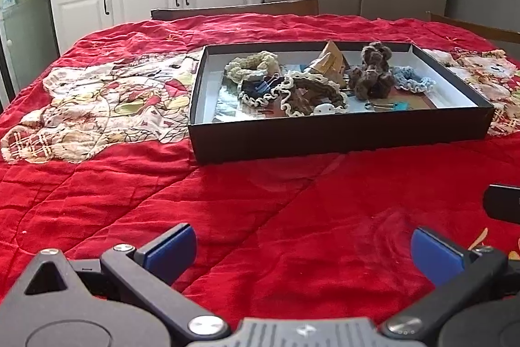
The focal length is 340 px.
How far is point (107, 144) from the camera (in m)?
0.316
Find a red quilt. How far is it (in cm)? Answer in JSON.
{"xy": [309, 237], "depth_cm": 23.4}
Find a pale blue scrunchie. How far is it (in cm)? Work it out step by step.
Pixel: (408, 80)
Endpoints: (391, 73), (433, 86)
Apparent span = √((433 - 391)² + (86 - 73)²) = 44 px
Actual span ≈ 5.8 cm
Distance from the camera = focal length · actual span / apparent span = 340 · 5.8 / 44 = 44.8 cm
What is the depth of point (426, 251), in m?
0.123
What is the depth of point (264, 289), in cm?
19.7
